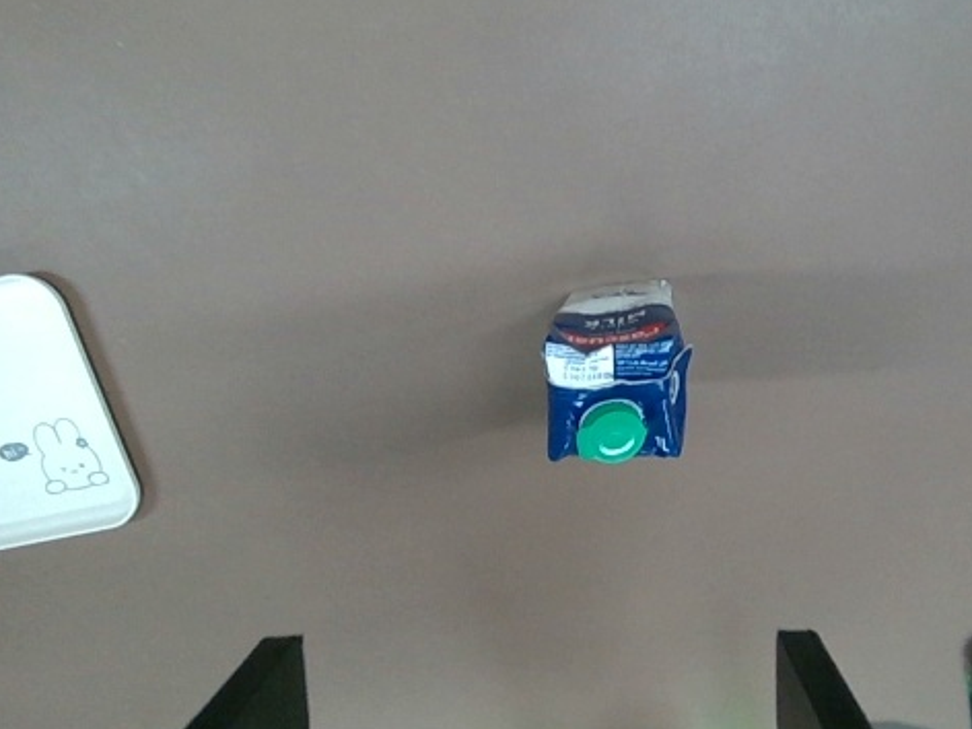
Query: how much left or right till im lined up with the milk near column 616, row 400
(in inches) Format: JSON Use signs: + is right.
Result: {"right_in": 1.0}
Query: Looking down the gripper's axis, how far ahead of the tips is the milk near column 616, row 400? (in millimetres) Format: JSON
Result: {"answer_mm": 232}
